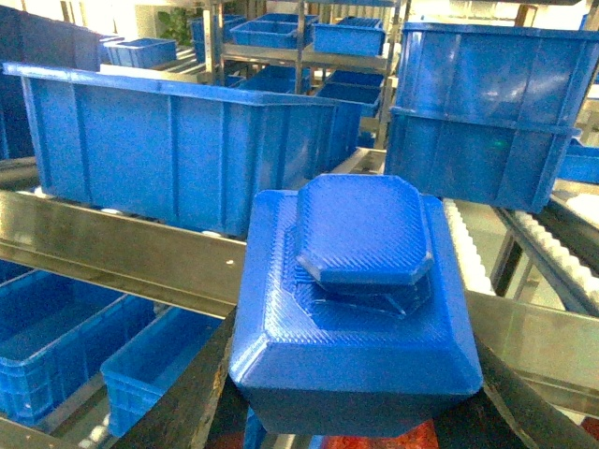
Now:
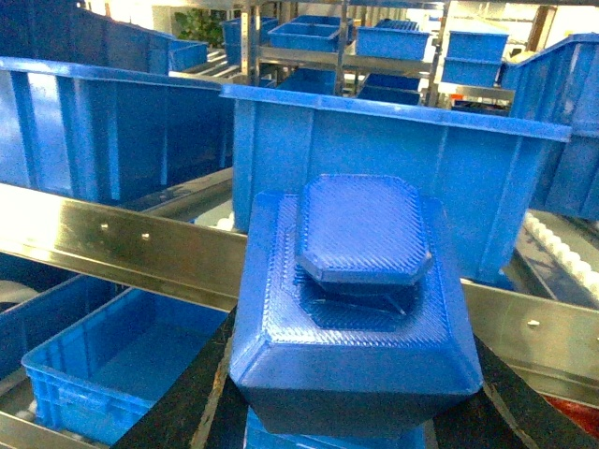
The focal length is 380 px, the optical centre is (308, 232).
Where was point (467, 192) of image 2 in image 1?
[199, 157]
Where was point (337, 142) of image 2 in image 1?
[98, 116]
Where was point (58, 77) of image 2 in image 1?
out of view
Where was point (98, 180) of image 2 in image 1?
out of view
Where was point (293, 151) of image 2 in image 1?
[69, 124]
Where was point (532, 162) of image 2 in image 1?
[240, 129]
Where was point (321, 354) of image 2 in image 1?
moved
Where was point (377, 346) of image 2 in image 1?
moved
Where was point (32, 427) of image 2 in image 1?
out of view
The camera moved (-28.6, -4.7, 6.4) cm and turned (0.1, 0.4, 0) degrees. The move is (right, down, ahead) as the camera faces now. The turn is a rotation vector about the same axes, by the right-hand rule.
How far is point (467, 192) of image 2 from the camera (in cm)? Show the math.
Match in image 1: (199, 157)
Lens distortion: small
Corrected for the turn = (199, 157) rotated by (-0.1, -0.4, 0) degrees = (196, 158)
Disparity in x = 196 - 467 = -271 px
Pixels from centre = 196 - 308 = -112 px
Depth = (focal length × move right - pixels from centre × move ahead) / disparity = (380 × (-28.6) - (-112) × 6.4) / (-271) = (-10868 - (-716.8)) / (-271) = -10151.2 / (-271) = 37.5 cm
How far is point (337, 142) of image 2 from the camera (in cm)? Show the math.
Match in image 1: (98, 116)
Lens distortion: small
Corrected for the turn = (98, 116) rotated by (-0.1, -0.4, 0) degrees = (95, 116)
Disparity in x = 95 - 337 = -242 px
Pixels from centre = 95 - 308 = -213 px
Depth = (focal length × move right - pixels from centre × move ahead) / disparity = (380 × (-28.6) - (-213) × 6.4) / (-242) = (-10868 - (-1363.2)) / (-242) = -9504.8 / (-242) = 39.3 cm
